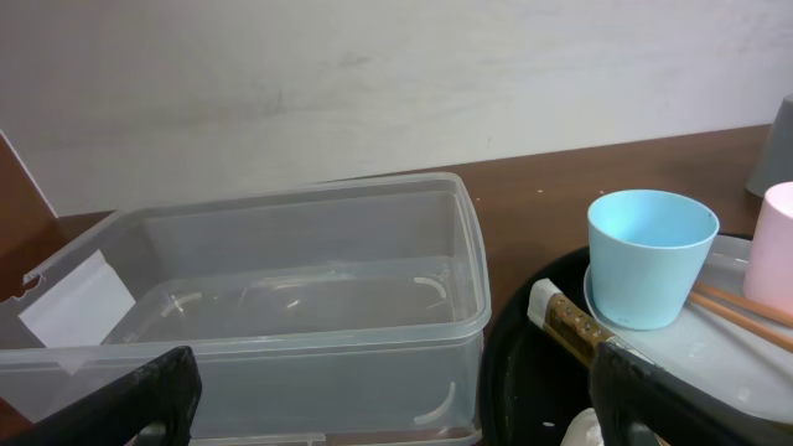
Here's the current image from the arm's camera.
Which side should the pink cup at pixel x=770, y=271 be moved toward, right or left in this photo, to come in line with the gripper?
left

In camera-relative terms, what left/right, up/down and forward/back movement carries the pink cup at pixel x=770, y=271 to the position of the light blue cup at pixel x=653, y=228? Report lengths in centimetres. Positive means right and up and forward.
-6.4, 3.0, 2.7

